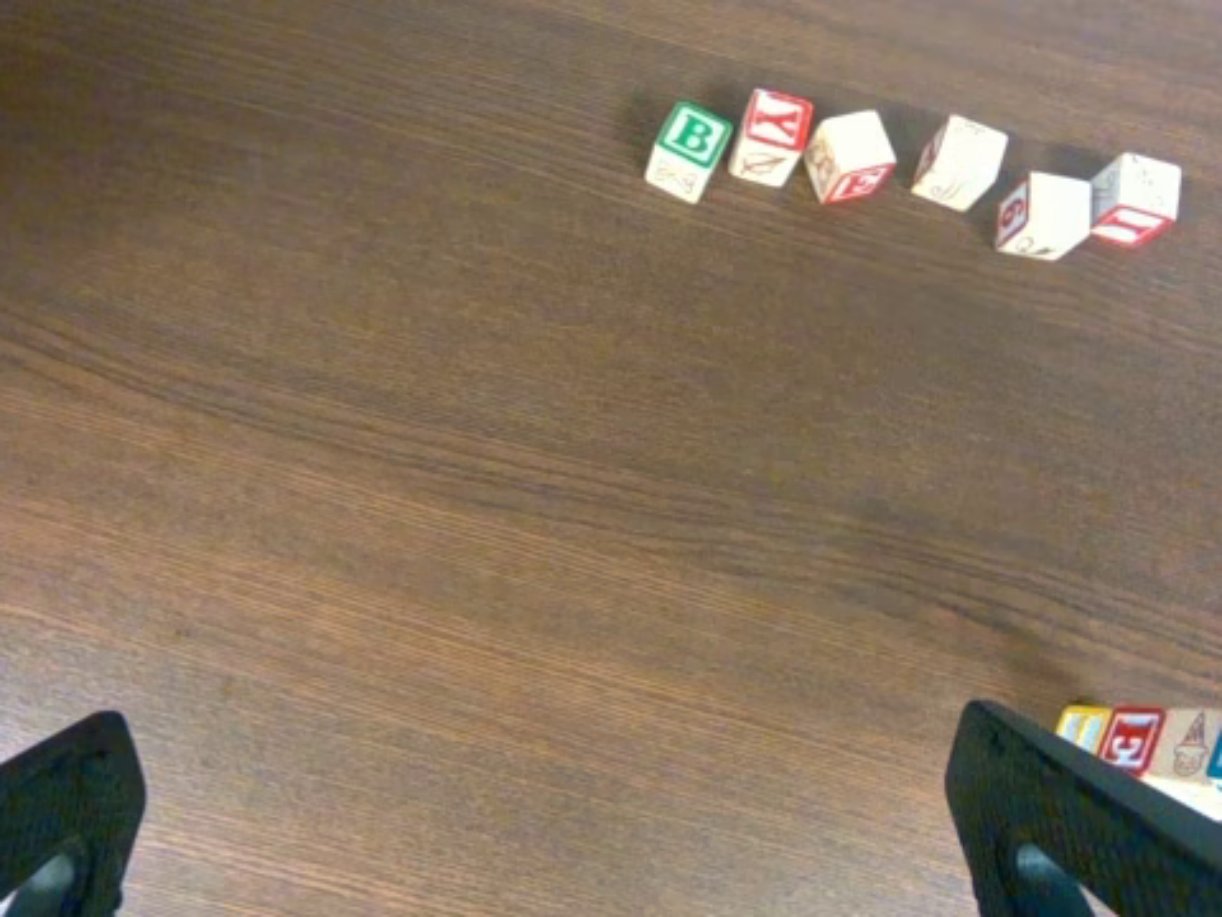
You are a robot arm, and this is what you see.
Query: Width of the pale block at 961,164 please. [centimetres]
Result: 3.5 centimetres.
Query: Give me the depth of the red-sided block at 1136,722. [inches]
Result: 12.9 inches.
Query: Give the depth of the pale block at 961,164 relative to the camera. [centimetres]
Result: 40.6 centimetres.
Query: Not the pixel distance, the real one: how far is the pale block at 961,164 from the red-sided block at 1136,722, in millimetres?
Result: 265 millimetres.
